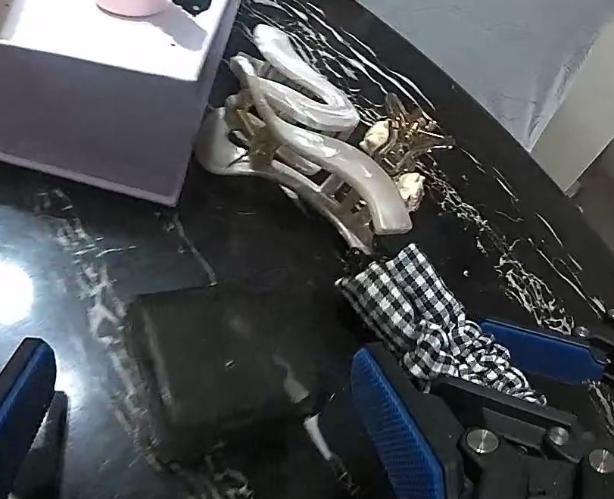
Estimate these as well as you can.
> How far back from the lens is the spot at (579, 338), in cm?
Around 16.2cm.
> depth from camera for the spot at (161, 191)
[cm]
Looks like 16.8cm.
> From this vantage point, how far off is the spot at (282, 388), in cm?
Maybe 11.2cm.
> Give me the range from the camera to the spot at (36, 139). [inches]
Somewhere near 5.7in.
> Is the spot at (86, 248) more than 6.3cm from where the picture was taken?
Yes
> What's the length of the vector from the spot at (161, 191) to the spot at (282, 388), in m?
0.094m
